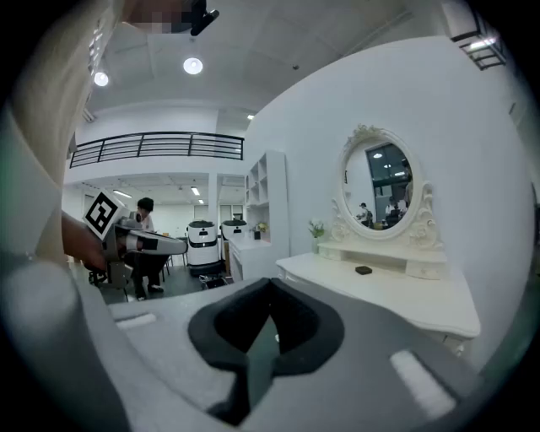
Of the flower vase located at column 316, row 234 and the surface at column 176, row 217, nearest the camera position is the flower vase located at column 316, row 234.
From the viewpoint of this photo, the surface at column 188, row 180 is 153.9 inches away.
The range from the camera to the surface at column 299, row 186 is 53.2 inches.
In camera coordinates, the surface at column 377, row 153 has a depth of 24.0 inches.
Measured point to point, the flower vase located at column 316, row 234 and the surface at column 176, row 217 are 213.6 inches apart.
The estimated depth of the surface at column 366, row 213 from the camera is 28.0 inches.
